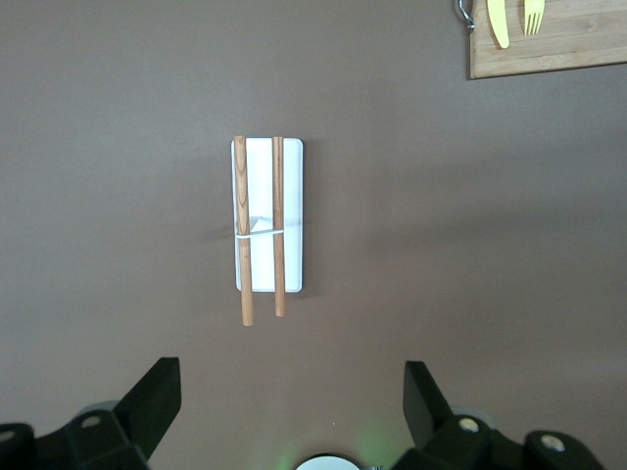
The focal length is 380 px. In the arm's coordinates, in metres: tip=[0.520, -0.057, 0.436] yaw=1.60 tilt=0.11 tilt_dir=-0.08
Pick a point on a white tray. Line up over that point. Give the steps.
White tray: pixel (295, 210)
Spot straight below the gripper: (313, 224)
Error right in the picture ≈ -0.026 m
Error up in the picture ≈ 0.025 m
Picture right, in the arm's axes = (cos(yaw), sin(yaw)) = (cos(1.60), sin(1.60)) = (-0.029, 1.000)
Picture up, in the arm's axes = (-sin(yaw), cos(yaw)) = (-1.000, -0.029)
Move = error right × picture right + error up × picture up = -0.026 × (-0.029, 1.000) + 0.025 × (-1.000, -0.029) = (-0.024, -0.027) m
Goal = tip + move = (0.520, -0.057) + (-0.024, -0.027) = (0.496, -0.084) m
Distance to move = √((-0.024)² + (-0.027)²) = 0.036 m
Lined up before the move (within 0.02 m)? 0.036 ≥ 0.02, so no
